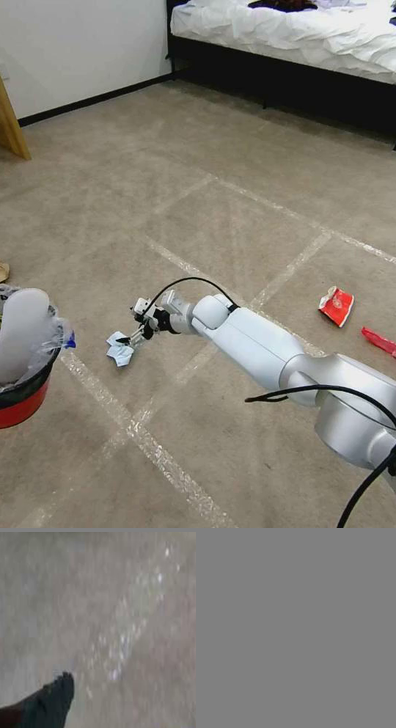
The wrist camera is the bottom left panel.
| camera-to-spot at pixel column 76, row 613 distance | 384 mm |
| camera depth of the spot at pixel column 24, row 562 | 431 mm |
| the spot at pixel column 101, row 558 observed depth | 426 mm |
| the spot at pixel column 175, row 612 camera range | 373 mm |
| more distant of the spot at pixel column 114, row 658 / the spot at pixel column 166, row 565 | the spot at pixel column 166, row 565 |
